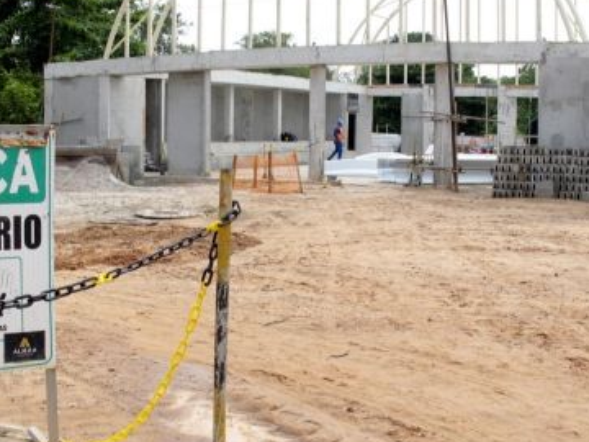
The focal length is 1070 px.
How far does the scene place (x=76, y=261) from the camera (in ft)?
44.3

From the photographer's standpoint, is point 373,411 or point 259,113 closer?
point 373,411

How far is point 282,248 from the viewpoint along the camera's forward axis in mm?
14855

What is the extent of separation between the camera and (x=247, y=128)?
5011 cm

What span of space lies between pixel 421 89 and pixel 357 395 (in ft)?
133

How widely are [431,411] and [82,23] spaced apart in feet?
144

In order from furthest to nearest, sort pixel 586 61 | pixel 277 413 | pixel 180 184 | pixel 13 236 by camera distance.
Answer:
pixel 180 184 > pixel 586 61 > pixel 277 413 > pixel 13 236

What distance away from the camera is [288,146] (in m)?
44.9

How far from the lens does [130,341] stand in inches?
344

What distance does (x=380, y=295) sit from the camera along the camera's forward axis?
11062 millimetres

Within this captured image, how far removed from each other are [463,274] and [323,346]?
4.16m

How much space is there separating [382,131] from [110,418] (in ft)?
210

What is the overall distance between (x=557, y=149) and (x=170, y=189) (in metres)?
10.1

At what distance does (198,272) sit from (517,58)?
17365 millimetres

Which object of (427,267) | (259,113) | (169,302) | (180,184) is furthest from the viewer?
(259,113)

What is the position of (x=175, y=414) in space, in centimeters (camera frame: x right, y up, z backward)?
(-73, -119, -660)

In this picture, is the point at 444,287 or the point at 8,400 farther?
the point at 444,287

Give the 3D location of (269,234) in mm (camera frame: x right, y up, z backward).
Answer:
(-391, -215, -16591)

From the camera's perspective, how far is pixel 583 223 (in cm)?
1868

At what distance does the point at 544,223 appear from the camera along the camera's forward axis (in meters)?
18.8

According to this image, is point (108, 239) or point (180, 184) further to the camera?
point (180, 184)

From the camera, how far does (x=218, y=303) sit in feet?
14.9

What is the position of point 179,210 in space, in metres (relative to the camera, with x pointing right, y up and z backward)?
(-2.27, 0.21, -21.07)
